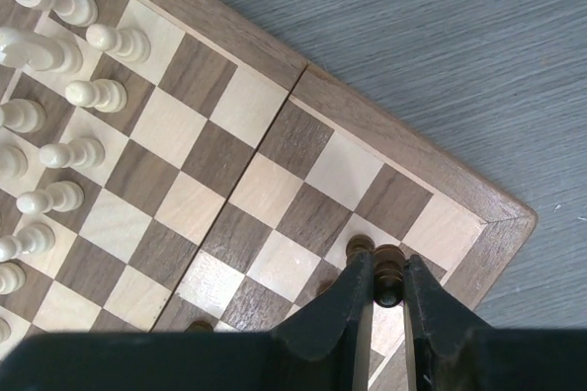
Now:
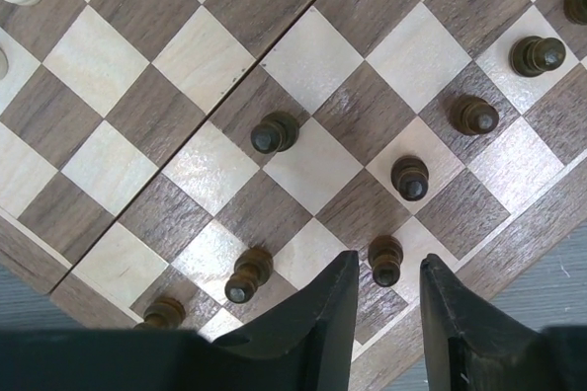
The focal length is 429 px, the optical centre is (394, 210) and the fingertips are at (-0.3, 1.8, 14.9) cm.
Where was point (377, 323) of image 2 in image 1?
out of view
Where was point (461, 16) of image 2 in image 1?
[304, 232]
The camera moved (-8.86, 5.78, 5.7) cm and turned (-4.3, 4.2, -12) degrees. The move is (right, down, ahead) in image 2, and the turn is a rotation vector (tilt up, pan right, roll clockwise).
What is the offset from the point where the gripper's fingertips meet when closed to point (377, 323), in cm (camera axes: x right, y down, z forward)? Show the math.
In image 1: out of view, so can't triangulate
Depth ≈ 19.9 cm
Right of the camera = (x − centre x) × depth ÷ focal length = (377 − 394) × 19.9 ÷ 429 = -0.8 cm
Down from the camera = (y − centre y) × depth ÷ focal length = (323 − 210) × 19.9 ÷ 429 = 5.2 cm
From the fingertips = (right, down, depth) − fingertips = (-0.8, 5.2, 19.9) − (-0.3, 1.8, 14.9) = (-0.5, 3.4, 5.0) cm
Is that point where the fingertips would close? no
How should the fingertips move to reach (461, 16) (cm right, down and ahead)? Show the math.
In image 1: (304, 232)
Lens distortion: small
Without the rotation = (304, 232) rotated by (4.3, -4.2, 12) degrees = (271, 177)
Disparity in x = 271 − 461 = -190 px
Pixels from centre = 271 − 394 = -123 px
Depth = (focal length × move right − pixels from centre × move ahead) ÷ disparity = (429 × (-8.86) − (-123) × 5.7) ÷ (-190) = (-3800.94 − (-701.1)) ÷ (-190) = -3099.84 ÷ (-190) = 16.3 cm
Right of the camera = (x − centre x) × depth ÷ focal length = (461 − 394) × 16.3 ÷ 429 = 2.5 cm
Down from the camera = (y − centre y) × depth ÷ focal length = (16 − 210) × 16.3 ÷ 429 = -7.4 cm
From the fingertips = (right, down, depth) − fingertips = (2.5, -7.4, 16.3) − (-0.3, 1.8, 14.9) = (2.8, -9.2, 1.4) cm
Is that point where the fingertips would close? no
